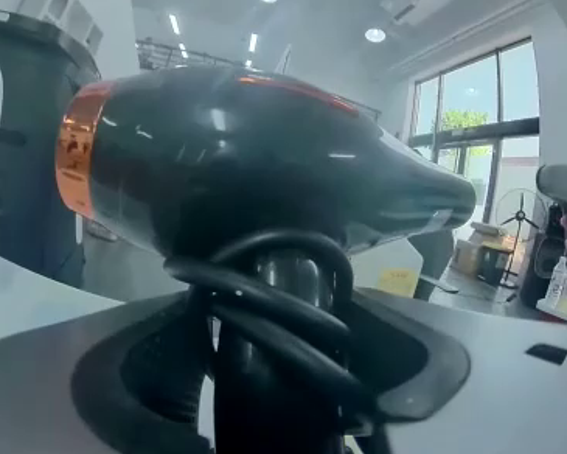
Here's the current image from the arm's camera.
- Give a pixel on the hair dryer, and its distance along the optical axis in m. Don't guess: give N/A if it isn't shown.
- (x=252, y=171), 0.08 metres
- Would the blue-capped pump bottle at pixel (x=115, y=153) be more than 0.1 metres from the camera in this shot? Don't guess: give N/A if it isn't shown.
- N/A
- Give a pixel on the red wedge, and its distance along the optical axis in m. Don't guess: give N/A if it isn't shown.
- N/A
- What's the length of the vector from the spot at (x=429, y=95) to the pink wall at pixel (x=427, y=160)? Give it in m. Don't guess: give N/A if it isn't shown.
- N/A
